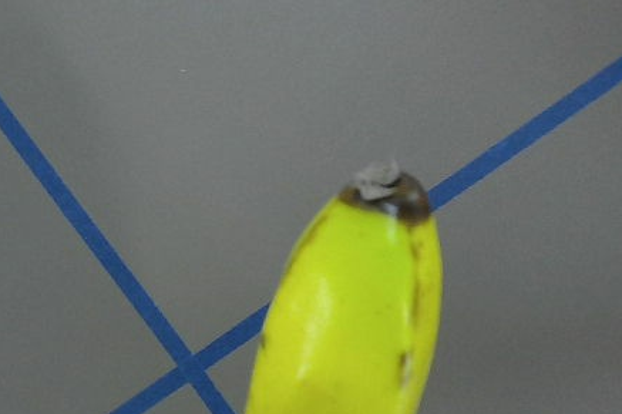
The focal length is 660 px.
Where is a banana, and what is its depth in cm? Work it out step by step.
Position in the image: (352, 323)
Opposite edges: (258, 353), (422, 387)
Span in the image = sqrt((422 - 258)**2 + (387 - 353)**2) = 167 px
True span ~ 3.3 cm
Depth = focal length * true span / span in the image = 660 * 3.3 / 167 = 13.0 cm
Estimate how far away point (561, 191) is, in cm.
32.3
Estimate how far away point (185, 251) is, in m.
0.337
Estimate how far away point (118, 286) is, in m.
0.341
